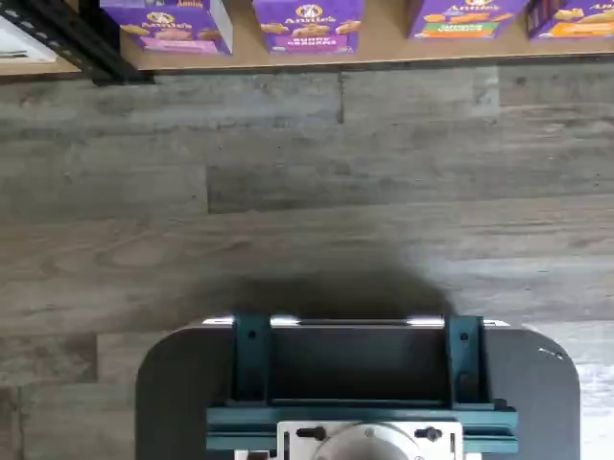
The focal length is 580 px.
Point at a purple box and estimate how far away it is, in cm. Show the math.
Position in the image: (324, 28)
Edge pixels: (261, 26), (359, 26)
Size in the image = 359 − 261 = 98 px
Physical size ≈ 13.5 cm
Distance = focal length × physical size ÷ size in the image = 580 × 13.5 ÷ 98 = 79.9 cm
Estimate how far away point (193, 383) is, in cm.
65.8
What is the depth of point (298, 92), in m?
0.992
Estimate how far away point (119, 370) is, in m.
0.995
